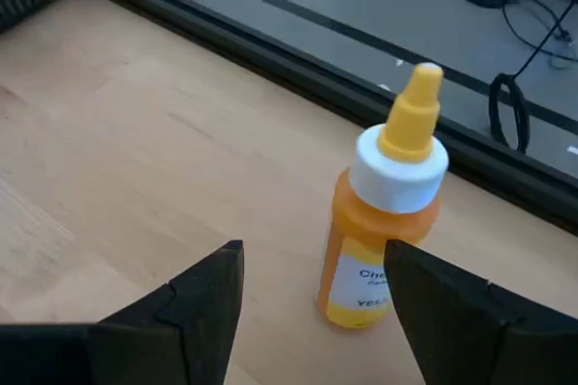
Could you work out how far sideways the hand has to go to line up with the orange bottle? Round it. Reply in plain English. About 2cm to the right.
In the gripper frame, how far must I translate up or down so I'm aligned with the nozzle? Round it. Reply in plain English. 4cm up relative to the gripper axis.
